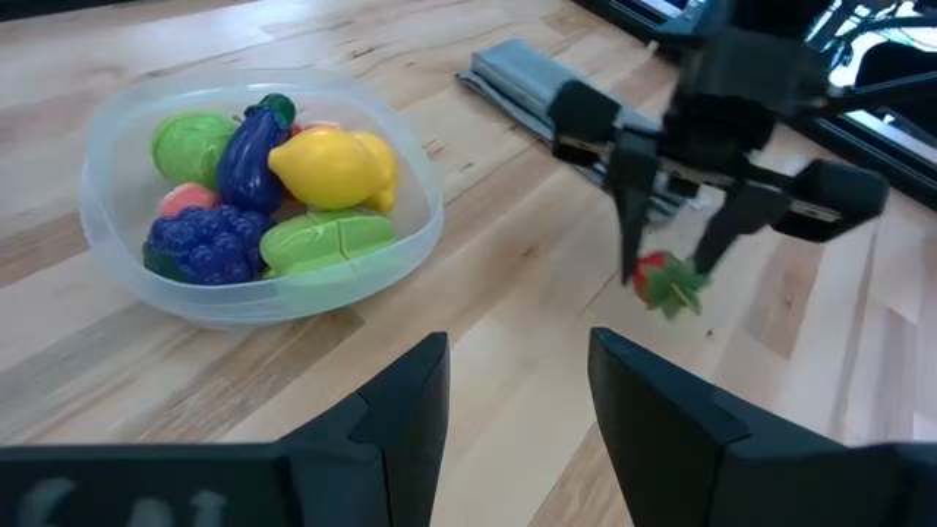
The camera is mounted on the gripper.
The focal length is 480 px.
(1) To put the dark purple aubergine at the image centre by sliding the object itself, should it move left or right?
Solution: right
(2) To make space for a caption beside the dark purple aubergine, away from the red strawberry @ (668, 283), should the image be padded on the left or right edge?
Solution: left
(3) Could the gripper sweep through the whole left half of the photo and hit the red strawberry @ (668, 283)?
Solution: no
(4) Which of the dark purple aubergine or the red strawberry @ (668, 283) has the larger y coordinate if y increases upward in the image?
Solution: the dark purple aubergine
(5) Would nudging the camera leftward bring the bowl @ (128, 119) closer to the middle of the view?
Solution: yes
